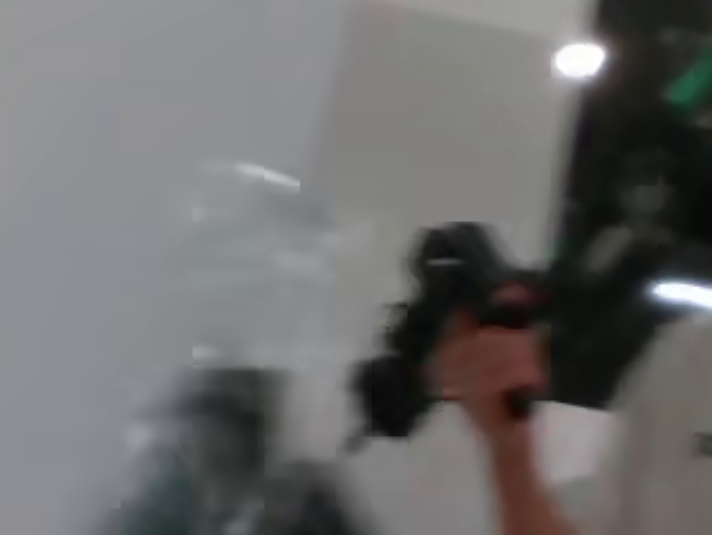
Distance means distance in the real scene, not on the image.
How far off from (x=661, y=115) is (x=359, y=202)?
2.339ft

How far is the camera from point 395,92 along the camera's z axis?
6.932 ft

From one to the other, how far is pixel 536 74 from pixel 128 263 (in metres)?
1.339

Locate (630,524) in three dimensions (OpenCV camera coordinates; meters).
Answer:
(0.247, 0.232, 1.215)

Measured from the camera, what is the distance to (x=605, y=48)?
551.9 centimetres

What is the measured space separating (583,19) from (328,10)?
48.93 inches

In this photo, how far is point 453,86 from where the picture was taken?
6.940 feet

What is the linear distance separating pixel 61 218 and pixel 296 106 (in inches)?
7.07

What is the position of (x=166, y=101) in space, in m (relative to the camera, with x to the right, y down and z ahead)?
(-0.127, -0.111, 0.928)

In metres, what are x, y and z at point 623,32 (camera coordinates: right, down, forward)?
(1.078, -0.947, 5.538)

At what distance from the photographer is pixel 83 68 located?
92.3cm

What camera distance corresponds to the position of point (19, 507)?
816 millimetres

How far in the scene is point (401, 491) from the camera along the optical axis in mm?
1797

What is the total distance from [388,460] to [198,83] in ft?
3.171

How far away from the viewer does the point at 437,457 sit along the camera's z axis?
1.819 m

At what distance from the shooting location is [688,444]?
1.195 m

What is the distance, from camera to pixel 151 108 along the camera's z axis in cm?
92.4

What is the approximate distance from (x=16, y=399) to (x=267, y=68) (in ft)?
0.942
